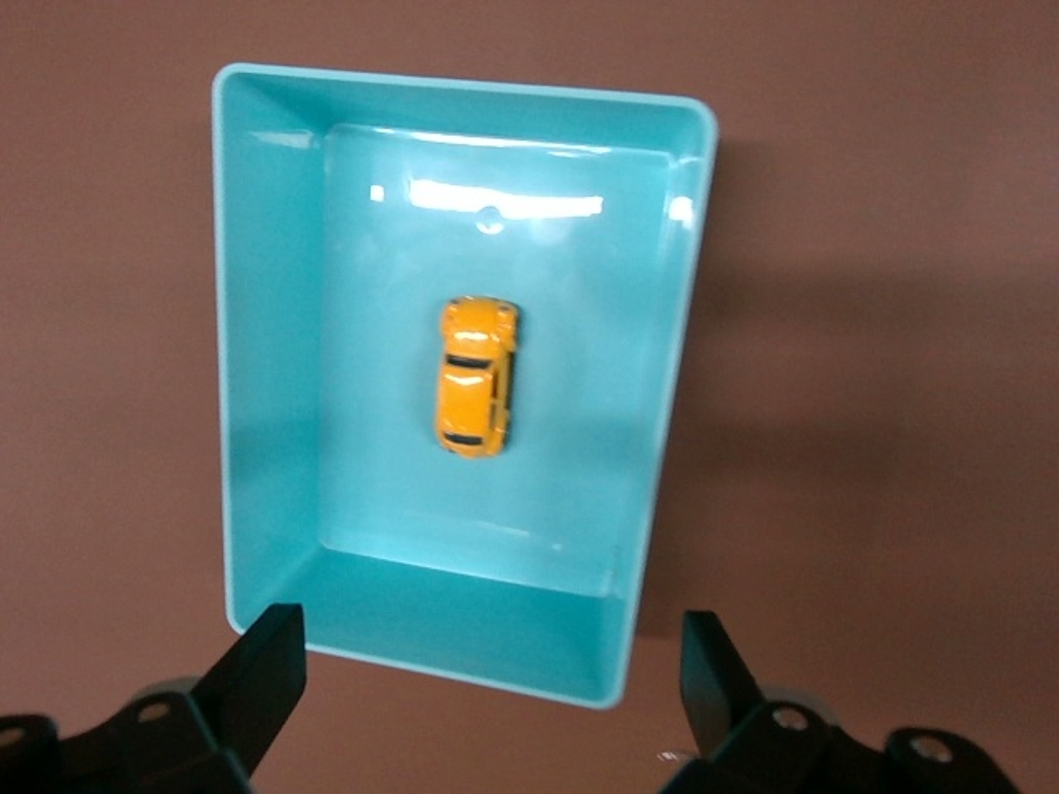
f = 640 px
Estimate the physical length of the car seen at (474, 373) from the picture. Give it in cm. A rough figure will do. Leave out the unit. 10
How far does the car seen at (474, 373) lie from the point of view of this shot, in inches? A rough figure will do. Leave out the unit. 16
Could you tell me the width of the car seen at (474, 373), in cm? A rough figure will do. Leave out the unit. 5
